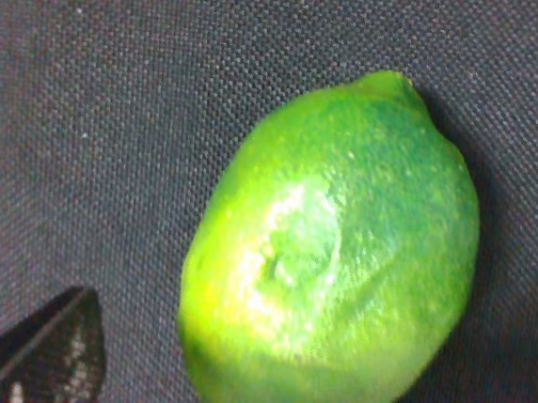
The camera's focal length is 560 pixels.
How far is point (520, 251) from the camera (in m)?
0.17
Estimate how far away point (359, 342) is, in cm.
11.0
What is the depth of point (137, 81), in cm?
16.0
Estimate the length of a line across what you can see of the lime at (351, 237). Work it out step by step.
Real size ≈ 6.2 cm
Edges: (195, 237), (478, 237)
Apparent size = 478 − 195 = 283 px
